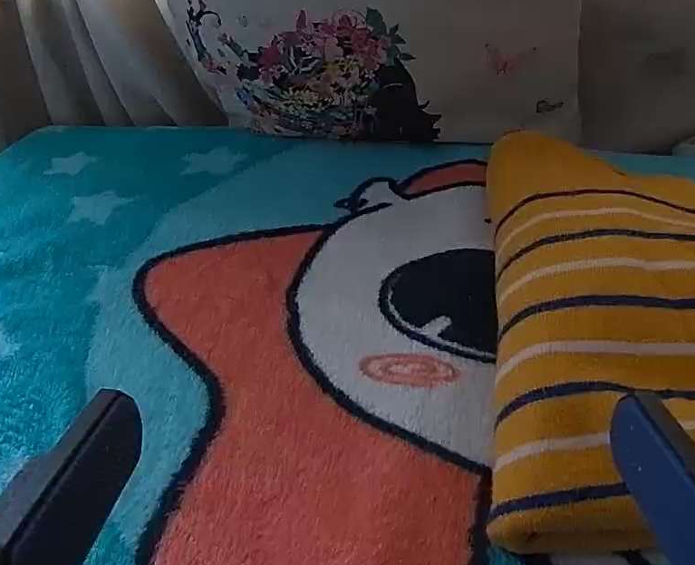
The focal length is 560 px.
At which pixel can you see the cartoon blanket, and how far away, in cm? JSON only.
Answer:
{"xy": [19, 345], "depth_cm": 30.0}

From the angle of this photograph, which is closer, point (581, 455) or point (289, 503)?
point (581, 455)

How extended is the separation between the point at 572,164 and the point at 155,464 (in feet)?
0.94

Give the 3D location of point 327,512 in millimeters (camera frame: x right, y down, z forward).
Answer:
(-9, 94, 214)

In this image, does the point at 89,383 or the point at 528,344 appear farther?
the point at 89,383

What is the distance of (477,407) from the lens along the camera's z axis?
25.0 centimetres

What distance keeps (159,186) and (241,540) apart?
0.32 m

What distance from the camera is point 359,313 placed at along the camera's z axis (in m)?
0.31

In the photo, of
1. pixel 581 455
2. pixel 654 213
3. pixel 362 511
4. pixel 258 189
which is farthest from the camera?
pixel 258 189

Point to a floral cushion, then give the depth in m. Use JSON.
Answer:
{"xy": [381, 1], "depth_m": 0.347}

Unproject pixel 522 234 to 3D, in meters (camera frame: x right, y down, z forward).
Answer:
(0.087, -0.023, 0.269)

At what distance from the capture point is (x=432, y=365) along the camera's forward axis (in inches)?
10.71

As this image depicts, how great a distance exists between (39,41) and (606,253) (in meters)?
0.63

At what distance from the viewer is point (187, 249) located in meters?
0.37

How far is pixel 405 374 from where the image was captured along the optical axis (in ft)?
0.89

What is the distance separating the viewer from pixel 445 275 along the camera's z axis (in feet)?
1.07

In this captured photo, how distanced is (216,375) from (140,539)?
0.318ft

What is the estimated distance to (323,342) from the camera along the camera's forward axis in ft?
0.96

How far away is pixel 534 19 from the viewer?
13.97 inches
